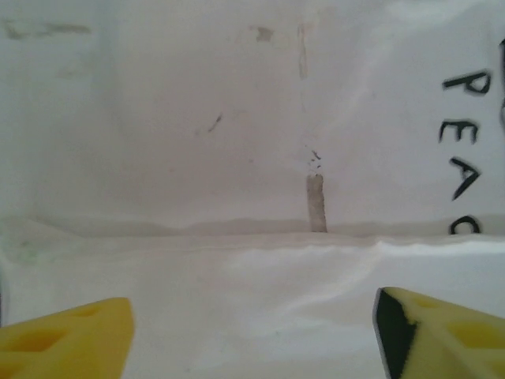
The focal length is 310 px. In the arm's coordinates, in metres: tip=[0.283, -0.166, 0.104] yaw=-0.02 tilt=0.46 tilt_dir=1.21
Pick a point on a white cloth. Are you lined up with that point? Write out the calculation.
White cloth: at (251, 307)
Going straight down, the gripper lands at: (229, 247)
Error right in the picture ~ 0.013 m
Error up in the picture ~ -0.038 m
Picture right, in the arm's axes = (cos(yaw), sin(yaw)) = (cos(-0.02), sin(-0.02)) = (1.000, -0.020)
Picture up, in the arm's axes = (-sin(yaw), cos(yaw)) = (0.020, 1.000)
Move = error right * picture right + error up * picture up = 0.013 * (1.000, -0.020) + (-0.038) * (0.020, 1.000) = (0.012, -0.038) m
Target = tip + move = (0.283, -0.166) + (0.012, -0.038) = (0.295, -0.204) m
Distance to move = sqrt(0.012**2 + (-0.038)**2) = 0.040 m
Lined up (within 0.02 m)? 0.040 >= 0.02, so no
